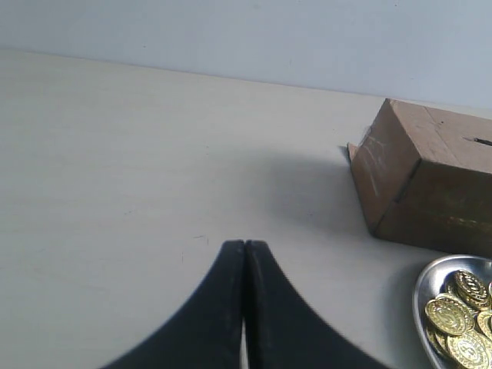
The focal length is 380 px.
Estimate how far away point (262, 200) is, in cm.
41.7
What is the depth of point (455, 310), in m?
0.332
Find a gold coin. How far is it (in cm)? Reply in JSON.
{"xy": [447, 317], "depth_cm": 32.3}
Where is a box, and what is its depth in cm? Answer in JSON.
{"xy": [420, 165], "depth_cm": 34.8}
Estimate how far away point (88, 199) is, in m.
0.368
